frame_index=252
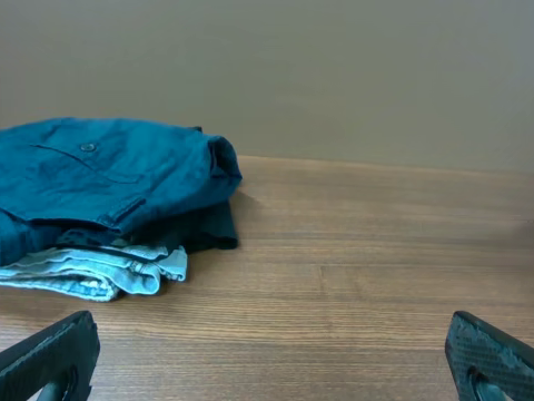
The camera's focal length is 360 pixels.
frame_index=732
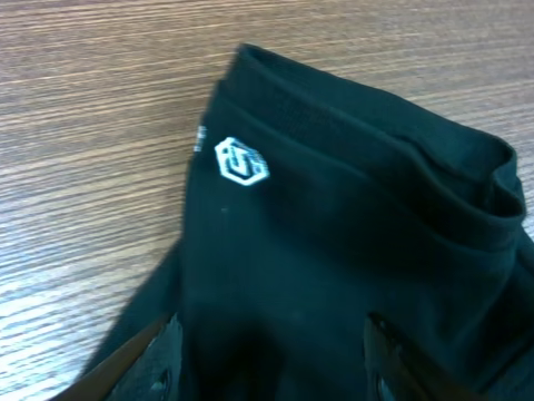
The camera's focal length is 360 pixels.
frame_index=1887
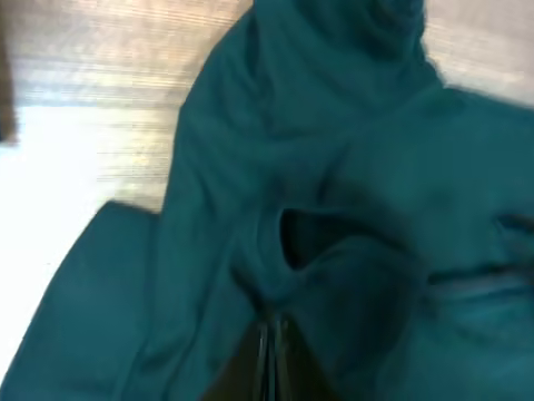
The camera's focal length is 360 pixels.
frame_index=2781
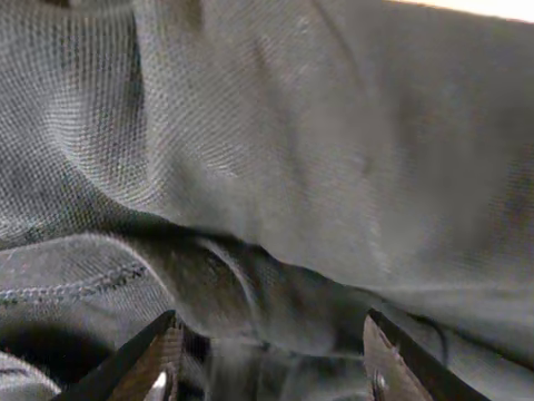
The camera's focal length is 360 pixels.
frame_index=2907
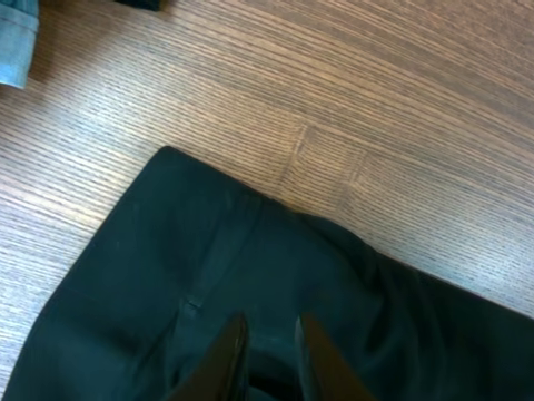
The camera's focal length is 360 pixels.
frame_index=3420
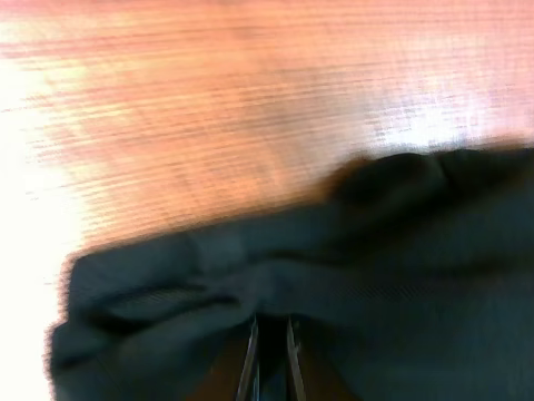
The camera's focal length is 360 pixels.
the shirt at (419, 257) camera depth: 0.119 m.
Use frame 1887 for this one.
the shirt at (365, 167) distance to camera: 0.258 m.
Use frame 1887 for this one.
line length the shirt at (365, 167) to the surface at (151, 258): 0.156 m.
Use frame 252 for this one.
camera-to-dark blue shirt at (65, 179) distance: 0.320 m.
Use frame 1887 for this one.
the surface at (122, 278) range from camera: 0.201 m.
